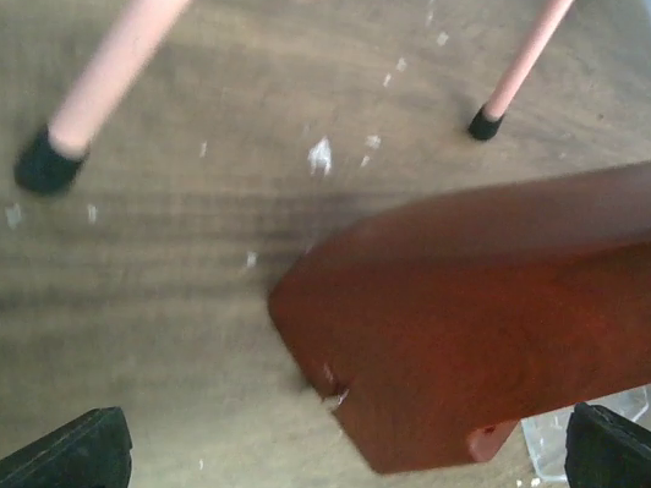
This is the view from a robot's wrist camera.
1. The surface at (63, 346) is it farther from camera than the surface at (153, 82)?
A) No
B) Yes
A)
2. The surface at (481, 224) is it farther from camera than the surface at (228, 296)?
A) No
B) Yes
A)
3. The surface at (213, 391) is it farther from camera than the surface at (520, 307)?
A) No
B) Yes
B)
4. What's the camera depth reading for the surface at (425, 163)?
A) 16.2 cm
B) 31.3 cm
B)
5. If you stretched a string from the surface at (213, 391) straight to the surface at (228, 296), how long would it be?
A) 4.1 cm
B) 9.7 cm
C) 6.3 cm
A)
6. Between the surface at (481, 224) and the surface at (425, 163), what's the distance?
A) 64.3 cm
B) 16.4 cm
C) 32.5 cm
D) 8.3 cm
B)
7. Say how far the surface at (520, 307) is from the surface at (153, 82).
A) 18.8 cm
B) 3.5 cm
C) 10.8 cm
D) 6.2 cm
A)
